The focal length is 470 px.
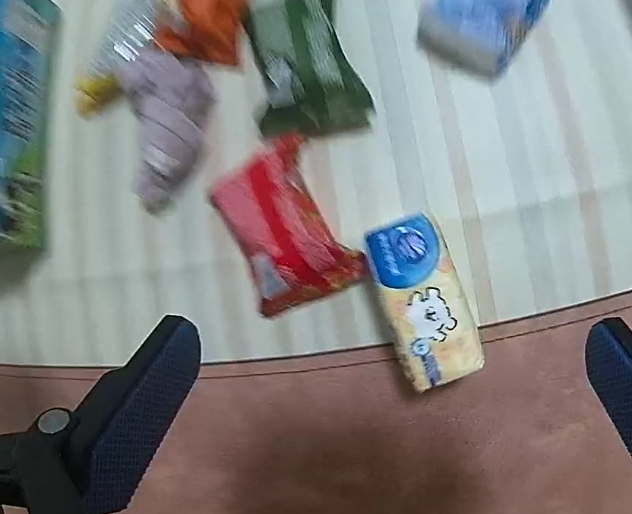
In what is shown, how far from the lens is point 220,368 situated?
1.108ft

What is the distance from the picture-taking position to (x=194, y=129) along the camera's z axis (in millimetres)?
332

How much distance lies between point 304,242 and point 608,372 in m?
0.22

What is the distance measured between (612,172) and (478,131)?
3.97 inches

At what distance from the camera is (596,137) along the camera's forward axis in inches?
10.72

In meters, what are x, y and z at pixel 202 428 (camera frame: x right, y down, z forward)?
(-0.091, 0.134, 0.340)

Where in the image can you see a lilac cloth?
(168, 119)

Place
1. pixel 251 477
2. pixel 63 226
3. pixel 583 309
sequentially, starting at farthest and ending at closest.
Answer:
pixel 63 226 > pixel 251 477 > pixel 583 309

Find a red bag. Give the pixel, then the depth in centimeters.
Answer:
[285,233], 29.5 centimeters

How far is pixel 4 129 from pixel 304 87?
26.8 cm

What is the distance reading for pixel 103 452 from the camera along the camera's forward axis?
0.08 metres

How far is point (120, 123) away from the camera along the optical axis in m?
0.36

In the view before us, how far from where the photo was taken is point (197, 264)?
1.121 ft

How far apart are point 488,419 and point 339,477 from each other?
0.11m

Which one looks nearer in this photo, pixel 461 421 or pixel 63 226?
pixel 461 421

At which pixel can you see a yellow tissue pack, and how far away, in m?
[426, 302], 0.244 m

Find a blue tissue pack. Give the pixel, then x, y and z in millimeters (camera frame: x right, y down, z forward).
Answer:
[487, 5], at (110, -165, 261)

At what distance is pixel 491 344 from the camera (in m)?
0.29

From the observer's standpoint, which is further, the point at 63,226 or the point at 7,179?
the point at 63,226

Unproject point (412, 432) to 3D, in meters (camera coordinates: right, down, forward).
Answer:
(0.062, 0.123, 0.305)

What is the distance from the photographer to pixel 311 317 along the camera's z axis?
32.1 cm

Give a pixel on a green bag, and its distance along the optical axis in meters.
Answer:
(304, 66), 0.287 meters
